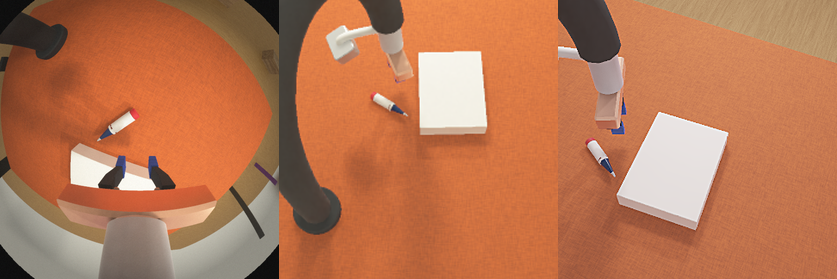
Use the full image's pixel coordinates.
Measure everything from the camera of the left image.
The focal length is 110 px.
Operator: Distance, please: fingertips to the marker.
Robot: 0.067 meters
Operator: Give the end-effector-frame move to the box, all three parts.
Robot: 0.065 meters to the left / 0.022 meters down / 0.028 meters forward
